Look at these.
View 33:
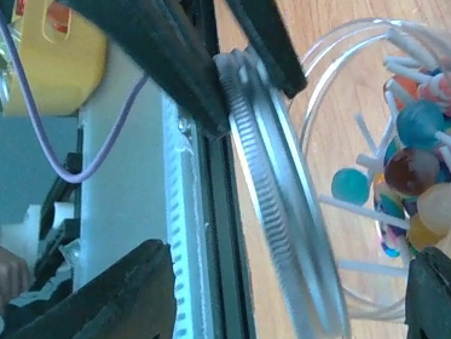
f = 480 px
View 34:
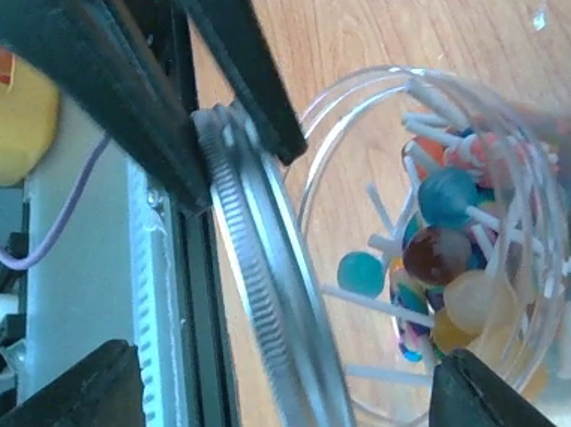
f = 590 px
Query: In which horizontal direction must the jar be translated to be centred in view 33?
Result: left
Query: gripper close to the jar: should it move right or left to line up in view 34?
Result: right
